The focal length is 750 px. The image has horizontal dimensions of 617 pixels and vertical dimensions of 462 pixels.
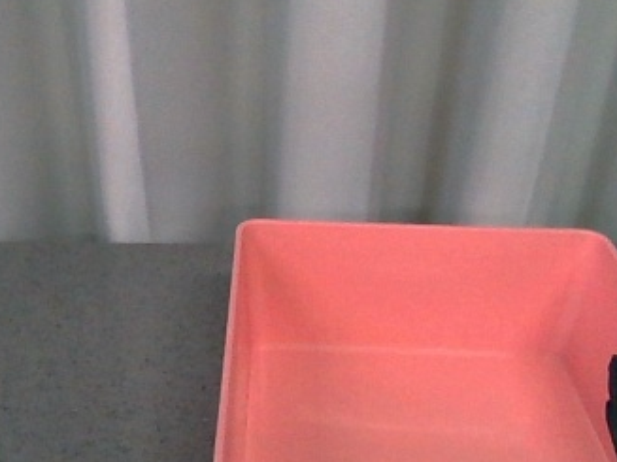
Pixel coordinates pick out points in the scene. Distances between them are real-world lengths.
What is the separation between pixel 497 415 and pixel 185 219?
317mm

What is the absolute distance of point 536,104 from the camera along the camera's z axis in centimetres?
61.1

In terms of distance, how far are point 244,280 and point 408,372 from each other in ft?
0.46

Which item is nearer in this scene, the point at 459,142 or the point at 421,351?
the point at 421,351

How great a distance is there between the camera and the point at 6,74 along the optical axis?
1.969ft

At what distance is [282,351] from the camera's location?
0.55 m

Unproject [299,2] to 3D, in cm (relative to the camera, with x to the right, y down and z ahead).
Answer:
(-0.8, -17.6, 57.3)

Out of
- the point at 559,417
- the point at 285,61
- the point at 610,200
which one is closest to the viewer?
the point at 559,417

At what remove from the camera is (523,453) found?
487mm

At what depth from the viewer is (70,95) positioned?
629 mm

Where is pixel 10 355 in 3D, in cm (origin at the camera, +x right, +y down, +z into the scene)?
(-21.8, 9.1, 53.2)

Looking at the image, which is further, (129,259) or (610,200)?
(610,200)

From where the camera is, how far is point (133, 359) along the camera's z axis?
53.7 cm

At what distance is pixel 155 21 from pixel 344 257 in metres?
0.24

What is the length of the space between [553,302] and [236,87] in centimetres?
29.8

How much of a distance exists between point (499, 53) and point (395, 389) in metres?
0.27

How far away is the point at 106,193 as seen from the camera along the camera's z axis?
0.66 meters

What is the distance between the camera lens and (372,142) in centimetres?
63.6

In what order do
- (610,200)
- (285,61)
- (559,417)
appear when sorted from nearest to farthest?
(559,417) → (285,61) → (610,200)

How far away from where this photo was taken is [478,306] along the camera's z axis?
550 mm

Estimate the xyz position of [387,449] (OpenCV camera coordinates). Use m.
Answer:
(0.048, 0.136, 0.481)

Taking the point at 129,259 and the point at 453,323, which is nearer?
the point at 453,323

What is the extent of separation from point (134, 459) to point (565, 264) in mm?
313
